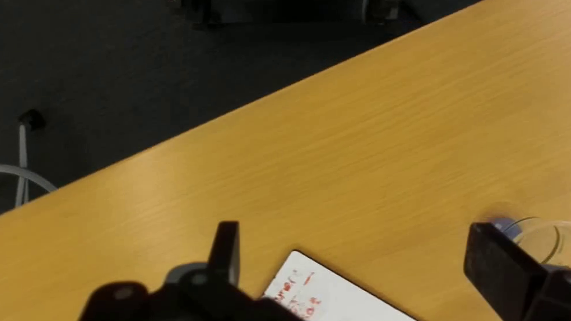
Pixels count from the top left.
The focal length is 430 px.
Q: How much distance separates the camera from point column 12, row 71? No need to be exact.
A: 147 centimetres
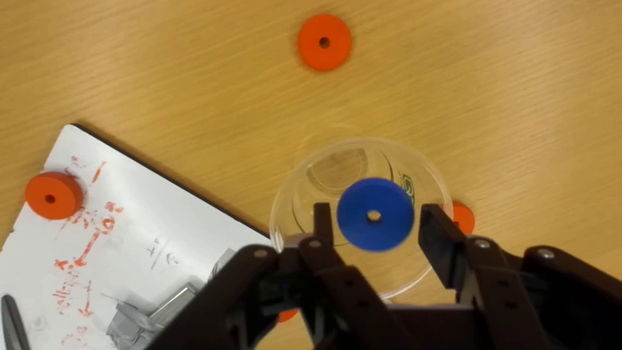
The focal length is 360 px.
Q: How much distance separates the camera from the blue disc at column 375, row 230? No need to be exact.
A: 16 centimetres
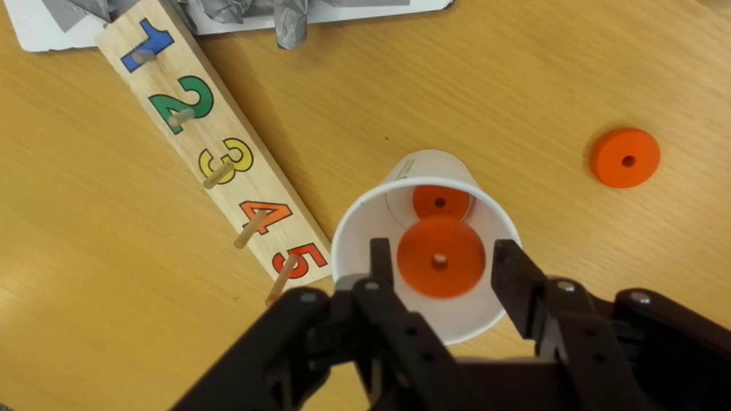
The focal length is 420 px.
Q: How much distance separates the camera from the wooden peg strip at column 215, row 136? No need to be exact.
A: 27 centimetres
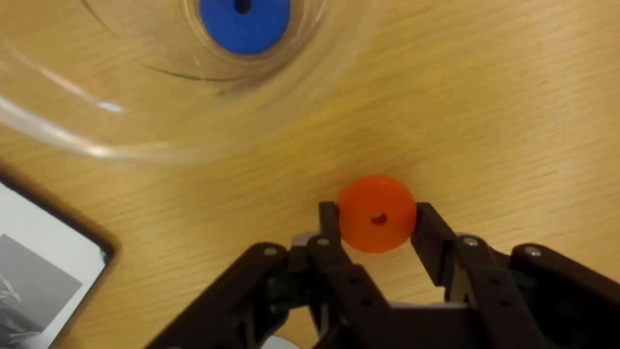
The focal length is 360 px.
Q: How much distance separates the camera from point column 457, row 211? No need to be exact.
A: 19 centimetres
